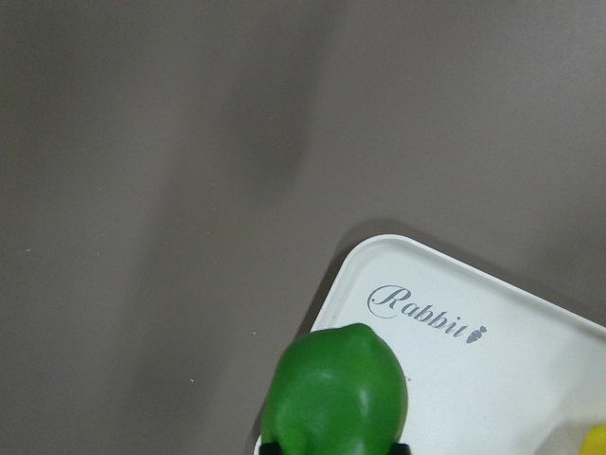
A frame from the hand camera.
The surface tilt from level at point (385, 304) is 1 deg.
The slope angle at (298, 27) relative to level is 0 deg.
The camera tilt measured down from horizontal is 80 deg.
